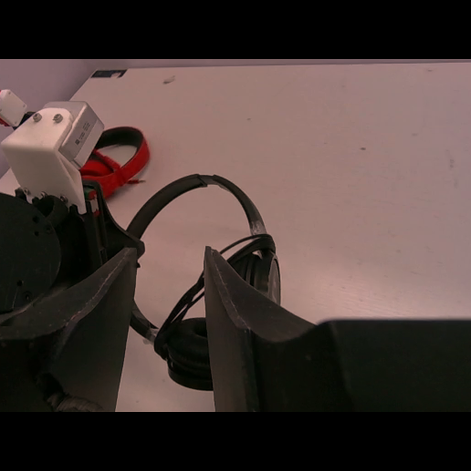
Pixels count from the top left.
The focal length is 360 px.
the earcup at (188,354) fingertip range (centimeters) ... 13.6
